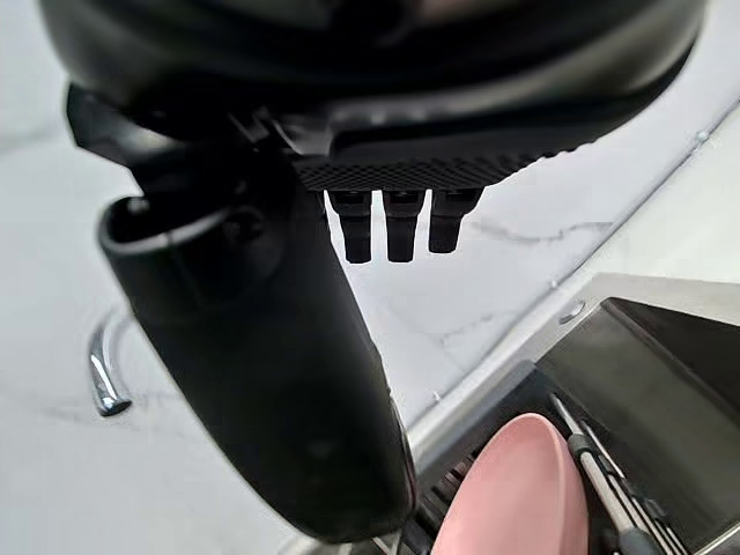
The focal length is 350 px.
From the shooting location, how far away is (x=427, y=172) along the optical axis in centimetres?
7.5

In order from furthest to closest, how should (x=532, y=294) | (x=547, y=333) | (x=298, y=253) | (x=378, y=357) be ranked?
(x=532, y=294), (x=547, y=333), (x=378, y=357), (x=298, y=253)

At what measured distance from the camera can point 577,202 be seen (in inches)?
16.45

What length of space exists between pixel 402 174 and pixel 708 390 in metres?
0.310

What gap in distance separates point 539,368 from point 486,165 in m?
0.274

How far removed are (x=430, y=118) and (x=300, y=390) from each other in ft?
0.160

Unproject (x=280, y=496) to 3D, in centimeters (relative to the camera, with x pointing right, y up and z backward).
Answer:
(-1.9, -4.4, -7.1)

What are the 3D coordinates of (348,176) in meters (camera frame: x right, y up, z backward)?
(-0.005, 0.022, -0.074)

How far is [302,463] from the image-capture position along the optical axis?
6.7cm

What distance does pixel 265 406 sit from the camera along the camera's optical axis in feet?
0.194

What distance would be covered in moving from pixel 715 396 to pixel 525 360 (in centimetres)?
13.1

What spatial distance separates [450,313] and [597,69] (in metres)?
0.432

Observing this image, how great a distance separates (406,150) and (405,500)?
0.268 feet

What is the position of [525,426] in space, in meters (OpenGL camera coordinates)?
(0.110, -0.105, -0.251)

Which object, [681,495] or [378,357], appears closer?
[378,357]

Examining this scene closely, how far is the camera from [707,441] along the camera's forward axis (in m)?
0.260

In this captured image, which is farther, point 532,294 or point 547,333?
point 532,294

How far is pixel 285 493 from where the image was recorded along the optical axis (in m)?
0.071

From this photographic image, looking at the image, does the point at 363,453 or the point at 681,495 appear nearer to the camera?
the point at 363,453

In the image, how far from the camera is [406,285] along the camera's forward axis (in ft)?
1.569

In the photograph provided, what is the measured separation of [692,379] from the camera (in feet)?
0.832

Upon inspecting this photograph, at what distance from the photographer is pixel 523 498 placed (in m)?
0.236

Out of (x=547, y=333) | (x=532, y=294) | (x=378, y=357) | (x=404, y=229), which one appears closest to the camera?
(x=378, y=357)
